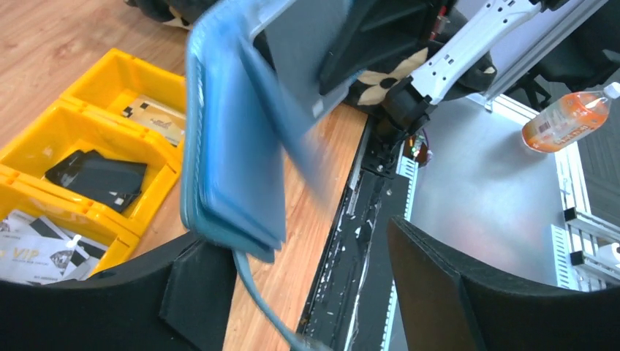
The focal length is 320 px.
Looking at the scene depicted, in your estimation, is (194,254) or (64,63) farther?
(64,63)

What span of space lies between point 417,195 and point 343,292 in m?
0.250

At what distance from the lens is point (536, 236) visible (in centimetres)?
66.7

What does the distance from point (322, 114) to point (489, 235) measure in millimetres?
579

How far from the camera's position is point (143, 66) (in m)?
0.489

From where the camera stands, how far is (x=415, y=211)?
0.604 m

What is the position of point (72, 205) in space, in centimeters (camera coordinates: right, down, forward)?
(-28.6, 3.2, 36.8)

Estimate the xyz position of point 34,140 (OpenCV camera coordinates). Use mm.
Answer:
(-363, -50, 403)

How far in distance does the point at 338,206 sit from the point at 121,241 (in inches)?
13.07

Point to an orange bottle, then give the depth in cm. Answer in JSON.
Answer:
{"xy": [566, 113], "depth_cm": 70.1}

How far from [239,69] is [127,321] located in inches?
3.32

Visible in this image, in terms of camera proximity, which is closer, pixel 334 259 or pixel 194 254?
pixel 194 254

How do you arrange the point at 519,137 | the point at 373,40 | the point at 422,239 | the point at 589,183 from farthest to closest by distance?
the point at 589,183 → the point at 519,137 → the point at 373,40 → the point at 422,239

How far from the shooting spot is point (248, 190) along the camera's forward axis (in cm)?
11.4

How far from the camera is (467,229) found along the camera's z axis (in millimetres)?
622

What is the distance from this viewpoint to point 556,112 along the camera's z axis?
725mm

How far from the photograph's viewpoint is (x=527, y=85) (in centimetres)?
228.6

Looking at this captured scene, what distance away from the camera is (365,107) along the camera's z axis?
2.120 feet
